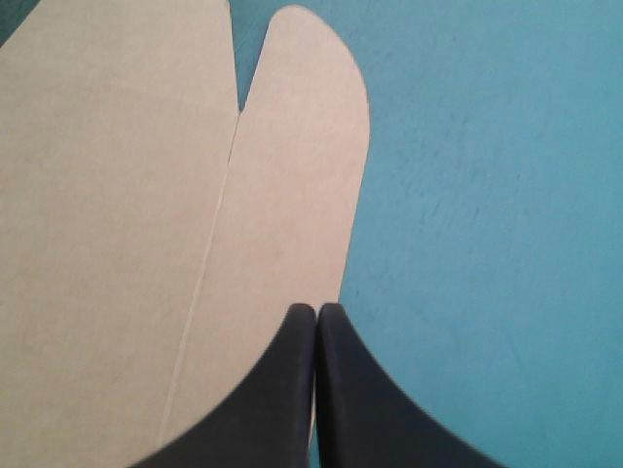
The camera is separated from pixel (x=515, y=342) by 0.359 meters.
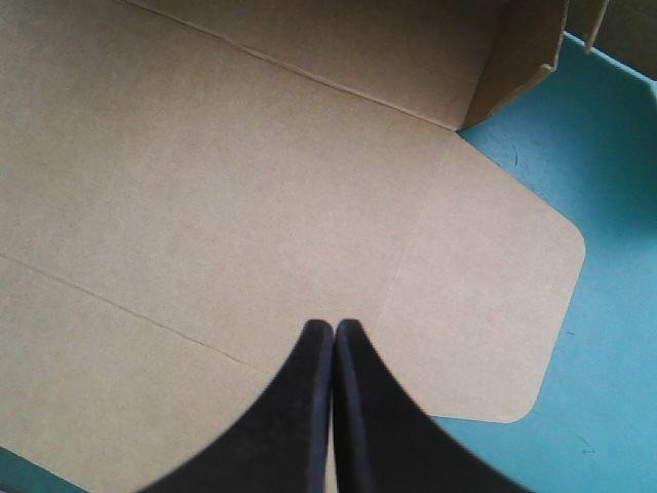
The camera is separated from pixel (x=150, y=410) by 0.297 meters.
